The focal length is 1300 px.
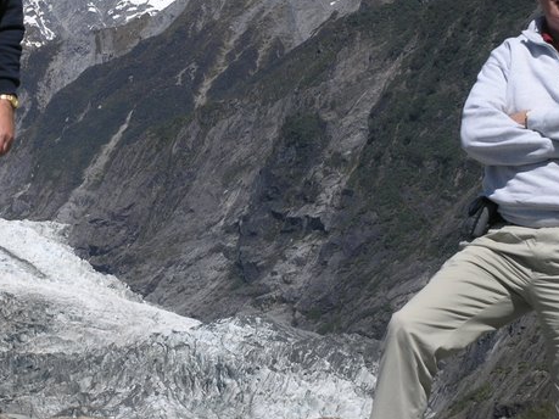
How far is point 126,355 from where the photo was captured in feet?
212

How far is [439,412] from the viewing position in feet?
161

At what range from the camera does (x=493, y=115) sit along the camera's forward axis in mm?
5038

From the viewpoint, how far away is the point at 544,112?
195 inches

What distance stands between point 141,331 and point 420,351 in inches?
2899

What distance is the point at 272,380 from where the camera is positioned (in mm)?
62949

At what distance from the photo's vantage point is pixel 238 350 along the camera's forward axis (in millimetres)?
67085

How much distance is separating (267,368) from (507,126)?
59469 millimetres

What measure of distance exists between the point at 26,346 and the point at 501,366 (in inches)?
1388

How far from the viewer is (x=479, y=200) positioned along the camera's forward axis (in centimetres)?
526

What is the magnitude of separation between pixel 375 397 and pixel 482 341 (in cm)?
5122

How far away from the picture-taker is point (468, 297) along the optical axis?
502 cm

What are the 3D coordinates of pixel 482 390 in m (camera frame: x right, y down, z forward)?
(6.83, 6.12, 44.99)

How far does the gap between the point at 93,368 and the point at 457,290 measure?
6064 centimetres

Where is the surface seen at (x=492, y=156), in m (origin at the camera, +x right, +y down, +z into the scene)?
(0.80, -0.20, 5.00)

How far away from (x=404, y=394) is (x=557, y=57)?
1.44 meters

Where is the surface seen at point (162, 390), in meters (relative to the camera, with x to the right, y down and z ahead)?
(-5.53, 8.56, 61.29)

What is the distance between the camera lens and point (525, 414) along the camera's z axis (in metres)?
37.6
